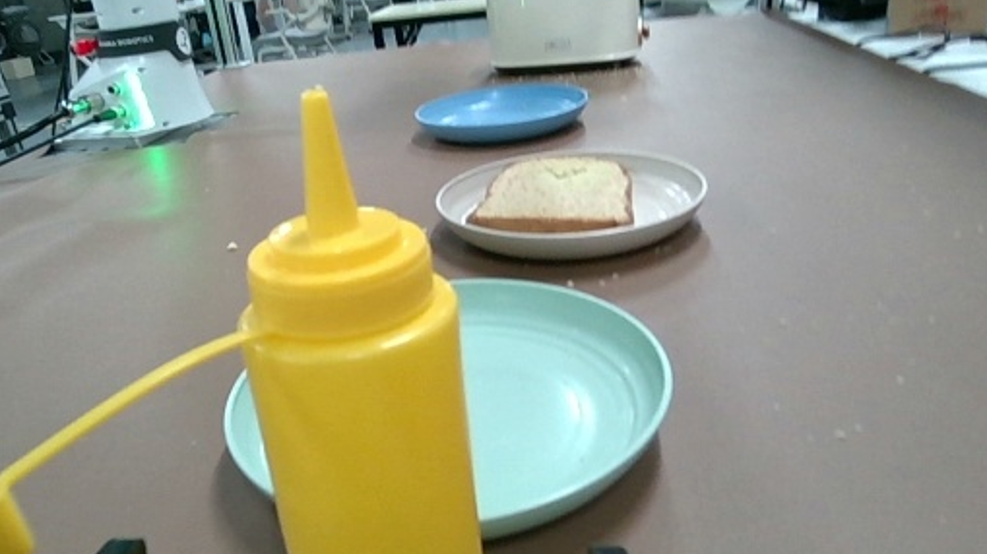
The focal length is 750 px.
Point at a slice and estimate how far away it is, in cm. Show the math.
Position in the image: (555, 192)
Endpoints: (485, 194), (631, 194)
Apparent size = 631 - 485 = 146 px
Physical size ≈ 10.7 cm
Depth = focal length · physical size / apparent size = 750 · 10.7 / 146 = 55.0 cm
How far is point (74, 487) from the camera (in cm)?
33.5
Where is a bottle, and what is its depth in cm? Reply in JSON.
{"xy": [351, 351], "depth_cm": 13.9}
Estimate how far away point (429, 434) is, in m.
0.152
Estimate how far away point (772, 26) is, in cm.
136.4
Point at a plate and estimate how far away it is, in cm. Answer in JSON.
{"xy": [567, 376], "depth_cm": 36.1}
